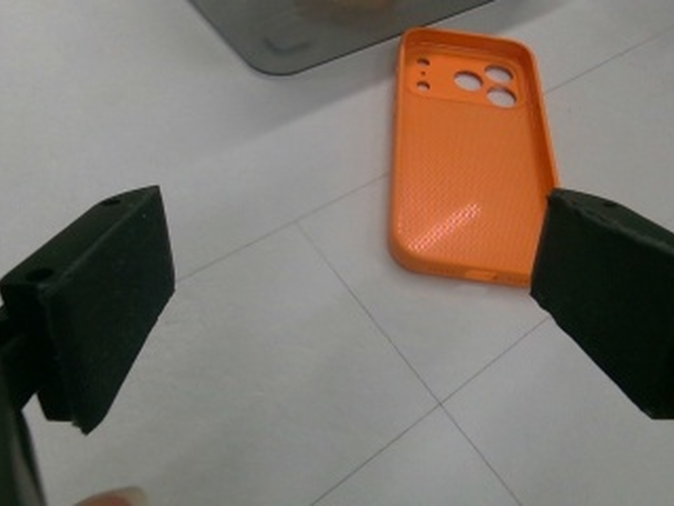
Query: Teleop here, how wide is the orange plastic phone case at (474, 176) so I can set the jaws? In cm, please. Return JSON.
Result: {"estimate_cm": 7.7}
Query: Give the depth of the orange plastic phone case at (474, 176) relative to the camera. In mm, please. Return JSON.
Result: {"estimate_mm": 216}
